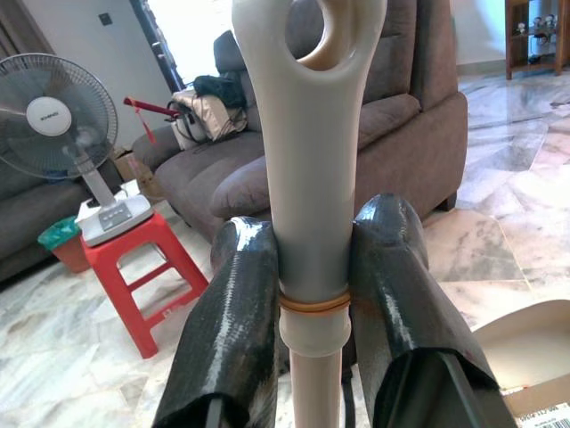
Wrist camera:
How far away does the upright cream broom handle at column 307, row 133 sit from the point where this was shot in centimeters? No need to be exact.
Its depth is about 7 cm.

How far away does pixel column 92, row 337 sit from the point where this was shot in centimeters? No need to be exact.
Its depth is about 150 cm.

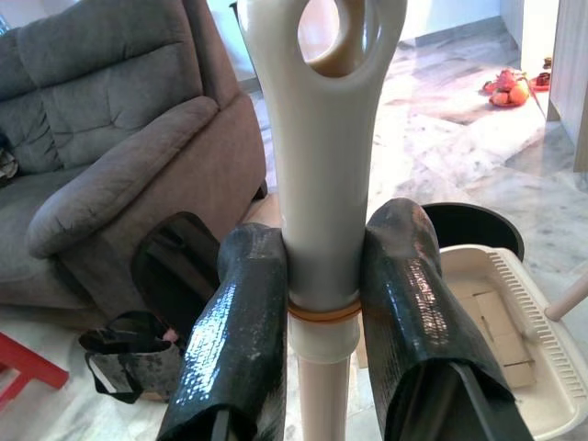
How far away does the cream broom handle at column 322, row 155 sit from the point where this was shot in centimeters? No need to be exact.
Its depth is about 7 cm.

How far away does pixel column 413, row 183 sit from the point where this was shot in centimeters? No need to be exact.
Its depth is about 136 cm.

